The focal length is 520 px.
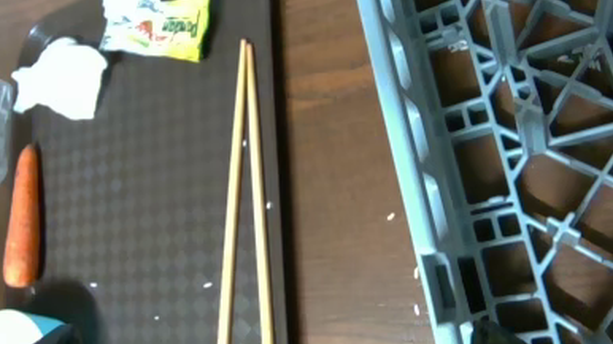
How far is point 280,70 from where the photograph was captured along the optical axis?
0.394m

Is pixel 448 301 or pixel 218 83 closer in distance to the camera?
pixel 448 301

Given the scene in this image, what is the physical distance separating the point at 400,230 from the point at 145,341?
0.221 meters

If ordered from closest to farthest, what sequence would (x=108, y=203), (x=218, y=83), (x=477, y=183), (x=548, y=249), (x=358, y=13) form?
1. (x=548, y=249)
2. (x=477, y=183)
3. (x=358, y=13)
4. (x=218, y=83)
5. (x=108, y=203)

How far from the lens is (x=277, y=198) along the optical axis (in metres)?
0.368

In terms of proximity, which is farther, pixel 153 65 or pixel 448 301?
pixel 153 65

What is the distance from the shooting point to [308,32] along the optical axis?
38.9 centimetres

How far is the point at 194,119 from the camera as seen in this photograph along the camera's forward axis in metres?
0.418

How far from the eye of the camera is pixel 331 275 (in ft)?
1.140

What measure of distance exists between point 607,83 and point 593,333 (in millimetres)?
133

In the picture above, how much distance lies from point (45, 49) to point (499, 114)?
0.426m

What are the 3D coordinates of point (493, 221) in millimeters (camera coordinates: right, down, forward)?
(104, 27, 293)

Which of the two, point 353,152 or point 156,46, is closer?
point 353,152

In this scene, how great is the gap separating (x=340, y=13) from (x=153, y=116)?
0.181m

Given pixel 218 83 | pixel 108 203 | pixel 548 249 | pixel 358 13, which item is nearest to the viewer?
pixel 548 249

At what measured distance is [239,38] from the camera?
412mm

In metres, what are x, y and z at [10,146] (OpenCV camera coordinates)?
(-0.307, -0.027, 0.517)

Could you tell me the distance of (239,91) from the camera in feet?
1.303

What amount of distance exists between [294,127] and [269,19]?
0.292ft

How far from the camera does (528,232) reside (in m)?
0.286

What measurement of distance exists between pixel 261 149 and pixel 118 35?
0.191 meters

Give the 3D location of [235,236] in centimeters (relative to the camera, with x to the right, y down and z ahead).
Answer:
(-5.3, 4.8, 38.0)

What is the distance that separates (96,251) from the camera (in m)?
0.440
